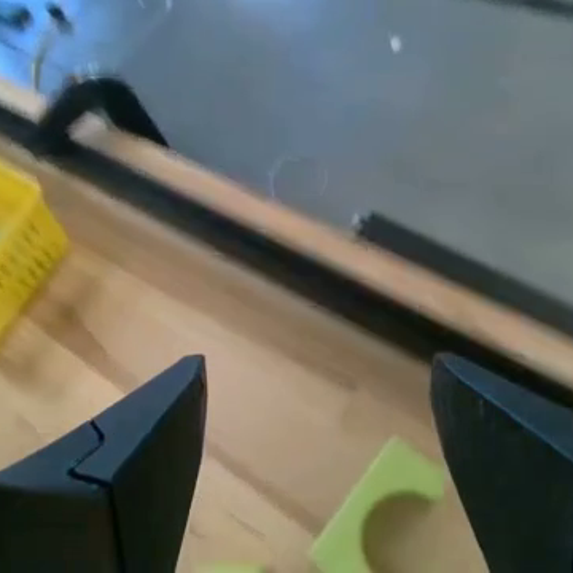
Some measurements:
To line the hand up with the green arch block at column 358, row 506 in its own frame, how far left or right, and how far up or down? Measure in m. 0.023 to the right; 0.102 down
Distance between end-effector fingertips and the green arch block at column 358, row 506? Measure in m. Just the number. 0.126
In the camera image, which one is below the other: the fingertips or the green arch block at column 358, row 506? the green arch block at column 358, row 506
